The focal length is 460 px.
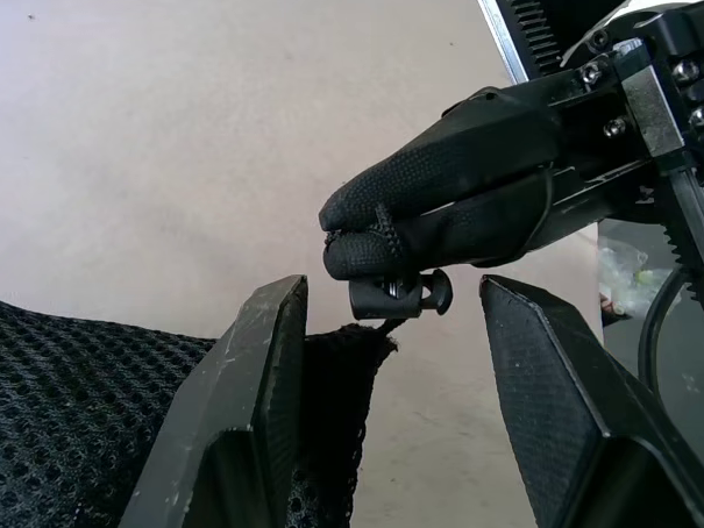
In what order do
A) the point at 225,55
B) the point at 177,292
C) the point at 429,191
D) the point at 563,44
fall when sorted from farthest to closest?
1. the point at 225,55
2. the point at 177,292
3. the point at 563,44
4. the point at 429,191

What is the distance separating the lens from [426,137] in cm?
9.1

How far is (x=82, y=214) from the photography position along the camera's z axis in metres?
0.180

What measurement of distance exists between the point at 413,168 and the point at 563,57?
6.5 cm

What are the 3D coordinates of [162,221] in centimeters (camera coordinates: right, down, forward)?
(-8.1, -1.8, 19.5)

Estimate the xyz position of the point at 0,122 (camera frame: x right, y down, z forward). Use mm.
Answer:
(-146, -59, 186)

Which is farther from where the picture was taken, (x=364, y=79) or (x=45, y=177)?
(x=364, y=79)

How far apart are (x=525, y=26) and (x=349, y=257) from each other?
8.2 centimetres

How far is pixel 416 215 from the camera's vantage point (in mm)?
94

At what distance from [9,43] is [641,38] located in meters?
0.256

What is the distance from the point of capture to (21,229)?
6.53 inches

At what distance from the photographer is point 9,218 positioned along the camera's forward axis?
16.7 cm

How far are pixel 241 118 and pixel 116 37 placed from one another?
79 millimetres

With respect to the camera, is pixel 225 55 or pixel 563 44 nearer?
pixel 563 44

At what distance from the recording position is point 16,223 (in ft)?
0.547

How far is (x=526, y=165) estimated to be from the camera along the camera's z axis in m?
0.092

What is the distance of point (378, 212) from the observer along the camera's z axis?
9.4cm
